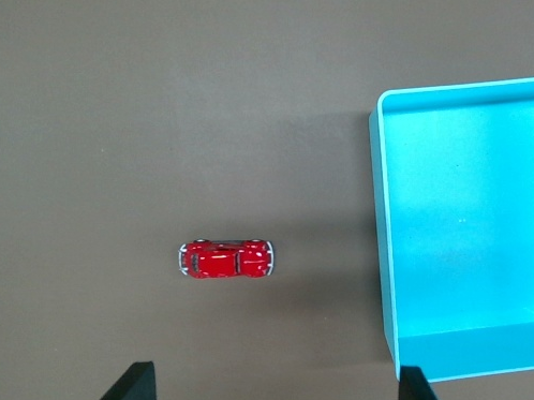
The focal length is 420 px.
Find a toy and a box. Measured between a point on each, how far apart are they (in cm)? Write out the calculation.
Toy: pixel (227, 260), depth ~ 49.4 cm
Box: pixel (499, 350), depth ~ 50.4 cm
Gap across the image ~ 34.7 cm
Depth gap = 50.4 - 49.4 = 1.0 cm
Distance = sqrt(gap across the image**2 + depth gap**2) = sqrt(34.7**2 + 1.0**2) = 34.7 cm
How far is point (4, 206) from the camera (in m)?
0.511
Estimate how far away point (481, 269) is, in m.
0.549
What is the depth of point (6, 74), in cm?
48.7
